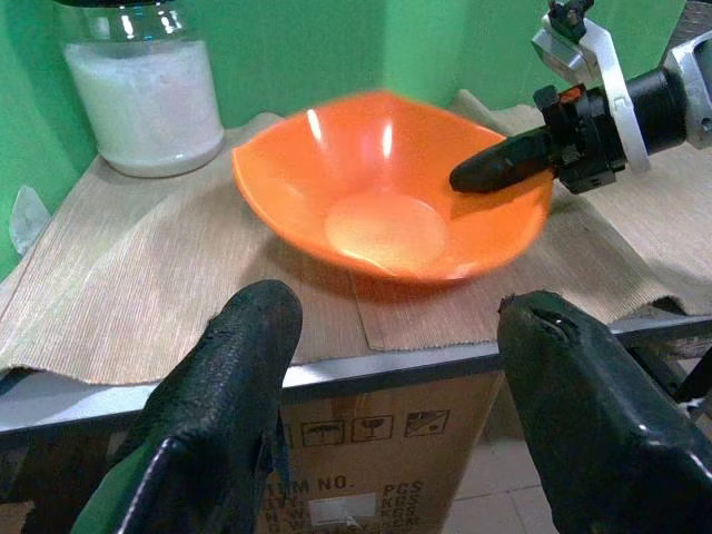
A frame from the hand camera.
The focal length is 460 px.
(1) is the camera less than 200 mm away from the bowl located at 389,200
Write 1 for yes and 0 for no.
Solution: 0
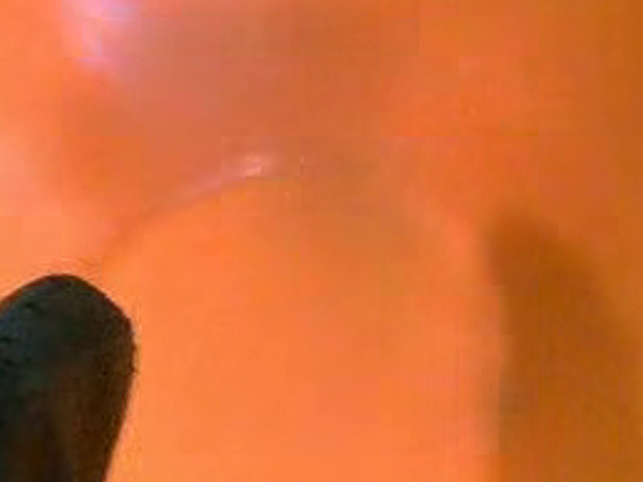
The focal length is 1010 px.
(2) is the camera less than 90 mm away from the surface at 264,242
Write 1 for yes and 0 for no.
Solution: 0
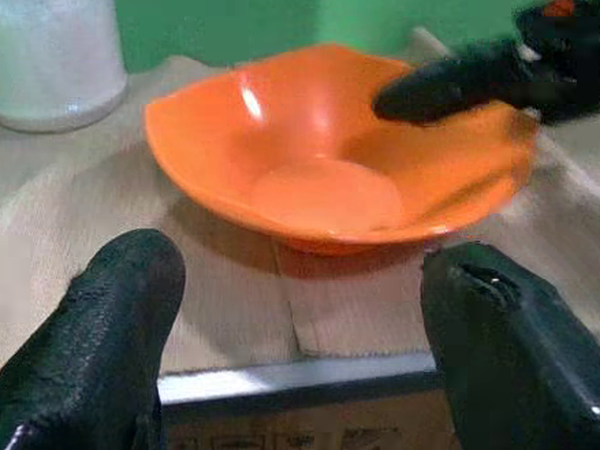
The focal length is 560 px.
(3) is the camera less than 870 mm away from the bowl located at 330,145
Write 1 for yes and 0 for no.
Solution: 1
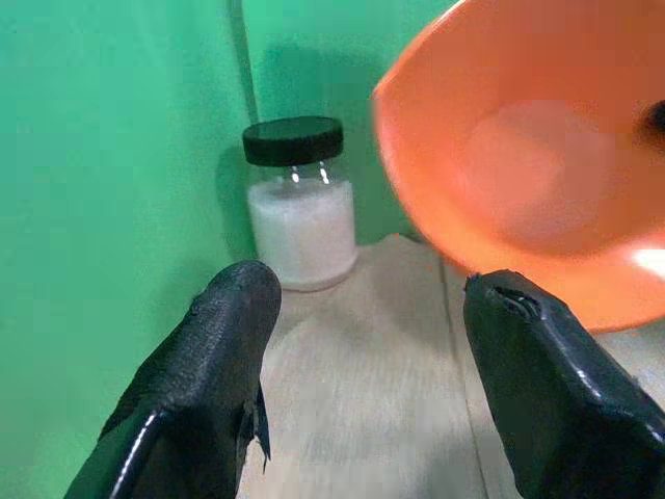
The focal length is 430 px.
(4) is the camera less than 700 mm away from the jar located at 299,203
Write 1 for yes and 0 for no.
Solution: 1
